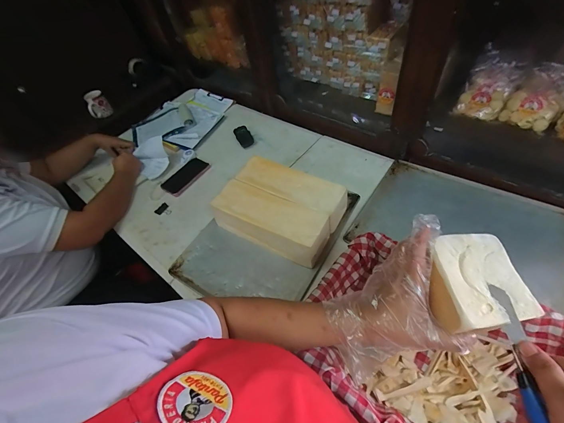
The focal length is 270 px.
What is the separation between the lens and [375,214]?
0.718 m

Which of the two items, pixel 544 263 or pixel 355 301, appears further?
pixel 544 263

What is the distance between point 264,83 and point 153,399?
111.0 cm

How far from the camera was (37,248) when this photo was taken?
0.648m

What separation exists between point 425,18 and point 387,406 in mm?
734

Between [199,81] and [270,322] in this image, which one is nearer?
[270,322]

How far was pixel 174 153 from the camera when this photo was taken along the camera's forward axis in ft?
3.143

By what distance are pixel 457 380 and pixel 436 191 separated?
44.6 cm

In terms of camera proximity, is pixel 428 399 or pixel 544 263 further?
pixel 544 263

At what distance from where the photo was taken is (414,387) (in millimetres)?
460

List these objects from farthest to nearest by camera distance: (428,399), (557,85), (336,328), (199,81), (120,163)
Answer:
1. (199,81)
2. (120,163)
3. (557,85)
4. (428,399)
5. (336,328)

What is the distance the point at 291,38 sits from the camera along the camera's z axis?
0.889 m

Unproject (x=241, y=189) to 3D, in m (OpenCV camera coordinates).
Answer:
(-0.104, -0.056, 0.689)

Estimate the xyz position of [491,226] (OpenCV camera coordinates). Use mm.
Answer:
(502, 35, 643)

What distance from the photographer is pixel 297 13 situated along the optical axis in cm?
81.0

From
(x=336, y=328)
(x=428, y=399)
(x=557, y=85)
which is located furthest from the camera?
(x=557, y=85)

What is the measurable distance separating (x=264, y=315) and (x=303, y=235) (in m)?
0.264

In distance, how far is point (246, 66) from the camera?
108.8 centimetres

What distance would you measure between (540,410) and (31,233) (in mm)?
910

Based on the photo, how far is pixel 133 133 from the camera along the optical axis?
102.2 centimetres

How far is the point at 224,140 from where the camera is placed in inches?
38.21

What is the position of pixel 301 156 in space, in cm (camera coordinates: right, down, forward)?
(6.4, -18.1, 88.5)

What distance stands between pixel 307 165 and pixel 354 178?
0.156 metres
